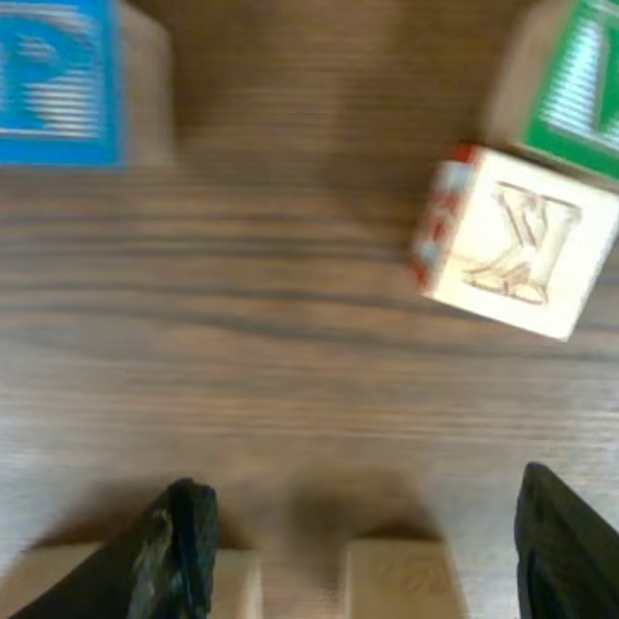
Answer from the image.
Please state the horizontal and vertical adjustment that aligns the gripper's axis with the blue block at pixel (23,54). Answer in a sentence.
To center the blue block at pixel (23,54) on the tool axis, the gripper moves 5.7 cm to the left and 7.0 cm up.
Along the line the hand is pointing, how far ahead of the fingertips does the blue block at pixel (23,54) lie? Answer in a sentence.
In the gripper's forward direction, the gap from the tips to the blue block at pixel (23,54) measures 3.8 cm.
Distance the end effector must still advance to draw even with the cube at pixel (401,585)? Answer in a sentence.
Projected onto the approach axis, the distance from the fingertips to the cube at pixel (401,585) comes to 2.9 cm.
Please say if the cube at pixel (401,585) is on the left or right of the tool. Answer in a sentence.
In the photo, the cube at pixel (401,585) is found to the right of the gripper.
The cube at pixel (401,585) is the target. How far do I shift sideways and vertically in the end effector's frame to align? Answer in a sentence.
To line the gripper up with the cube at pixel (401,585) in its own frame, it should move 1.5 cm to the right and 5.7 cm down.
